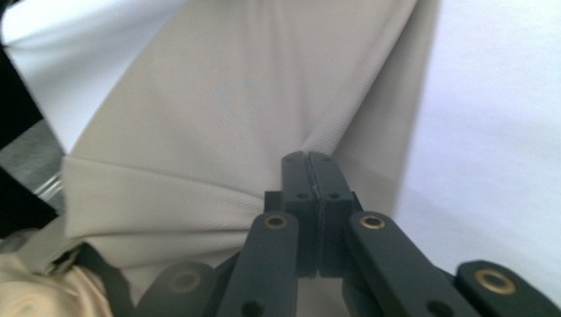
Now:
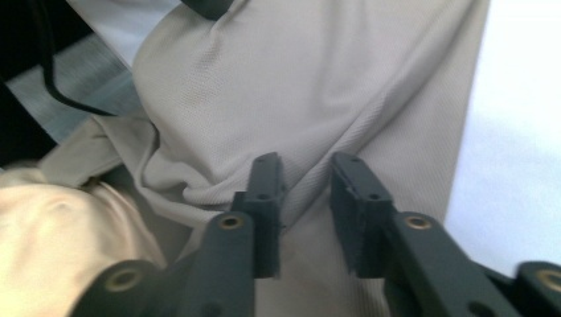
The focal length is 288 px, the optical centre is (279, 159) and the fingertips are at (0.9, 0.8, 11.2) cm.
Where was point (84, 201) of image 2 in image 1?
[50, 300]
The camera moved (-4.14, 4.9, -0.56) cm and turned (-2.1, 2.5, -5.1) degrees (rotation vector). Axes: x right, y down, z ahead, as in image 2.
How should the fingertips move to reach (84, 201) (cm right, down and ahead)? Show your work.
In image 1: (50, 300)
Lens distortion: small
Without the rotation = (50, 300) rotated by (2.1, -2.5, 5.1) degrees = (21, 270)
Parallax in y = 270 - 201 = 69 px
Pixels from centre = 270 - 159 = 111 px
Depth = (focal length * move down - pixels from centre * move ahead) / parallax = (288 * 4.9 - 111 * (-0.56)) / 69 = (1411.2 - (-62.16)) / 69 = 1473.36 / 69 = 21.4 cm
Right of the camera ~ -14.7 cm
Down from the camera ~ 3.2 cm
Offset = (right, down, depth) - fingertips = (-14.7, 3.2, 21.4) - (0.9, 0.8, 11.2) = (-15.6, 2.4, 10.2) cm
Between the fingers? no
